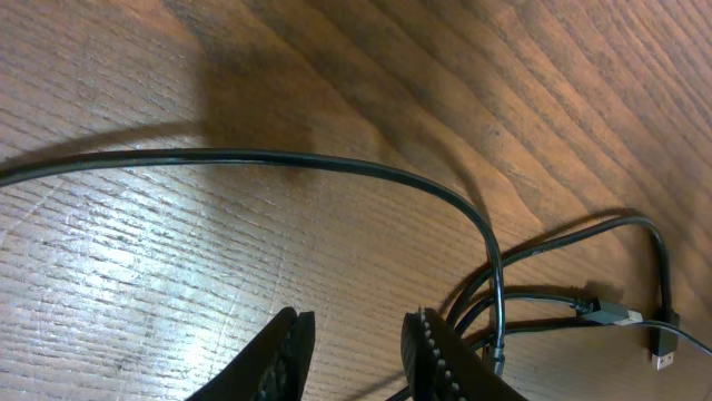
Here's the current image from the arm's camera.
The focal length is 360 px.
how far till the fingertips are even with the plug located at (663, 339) 3.6 in
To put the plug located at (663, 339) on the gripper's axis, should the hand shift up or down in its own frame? Down
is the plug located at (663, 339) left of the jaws No
